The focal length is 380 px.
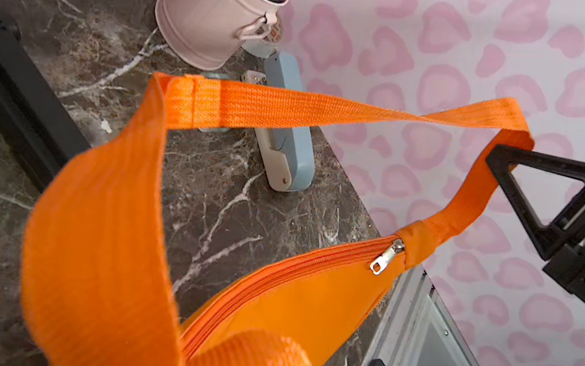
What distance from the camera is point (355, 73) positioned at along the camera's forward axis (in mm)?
586

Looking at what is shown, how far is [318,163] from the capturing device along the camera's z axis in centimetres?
54.2

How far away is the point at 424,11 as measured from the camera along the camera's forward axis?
20.10 inches

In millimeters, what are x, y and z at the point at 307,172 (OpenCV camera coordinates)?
(18, -10, 444)

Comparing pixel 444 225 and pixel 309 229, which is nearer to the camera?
pixel 444 225

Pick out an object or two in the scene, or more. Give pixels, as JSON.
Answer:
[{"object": "folded strap", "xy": [137, 242]}]

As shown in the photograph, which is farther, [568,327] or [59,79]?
[568,327]

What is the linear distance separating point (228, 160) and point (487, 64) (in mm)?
352

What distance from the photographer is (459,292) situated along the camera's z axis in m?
0.634

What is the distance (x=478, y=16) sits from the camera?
48.2 cm

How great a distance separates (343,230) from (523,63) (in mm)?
302

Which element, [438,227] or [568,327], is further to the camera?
[568,327]

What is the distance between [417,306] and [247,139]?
14.48 inches

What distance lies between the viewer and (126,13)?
40.1cm

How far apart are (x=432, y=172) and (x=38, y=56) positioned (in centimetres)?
50.1

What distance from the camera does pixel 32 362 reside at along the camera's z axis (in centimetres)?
25.0

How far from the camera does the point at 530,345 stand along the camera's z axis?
60.6cm

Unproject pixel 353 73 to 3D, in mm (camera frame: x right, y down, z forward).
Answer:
(93, -154, 587)
